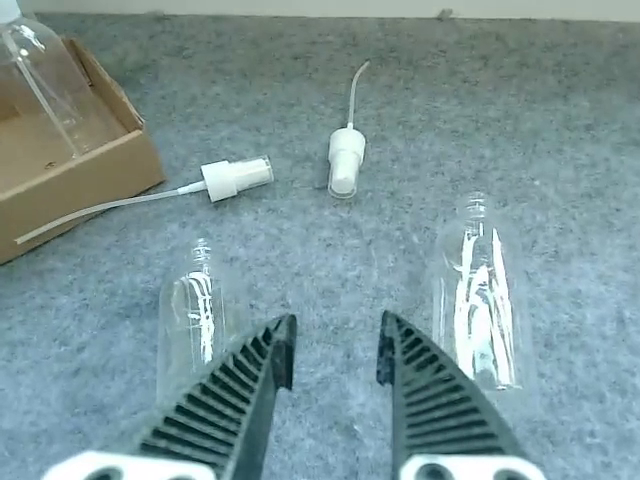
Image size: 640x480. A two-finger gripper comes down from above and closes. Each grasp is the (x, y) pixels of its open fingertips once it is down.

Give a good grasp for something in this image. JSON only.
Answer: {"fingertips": [[188, 208], [289, 159]]}

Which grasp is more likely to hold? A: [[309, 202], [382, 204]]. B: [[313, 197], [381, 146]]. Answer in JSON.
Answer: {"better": "B", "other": "slips"}

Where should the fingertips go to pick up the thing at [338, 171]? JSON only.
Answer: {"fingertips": [[312, 170], [381, 169]]}

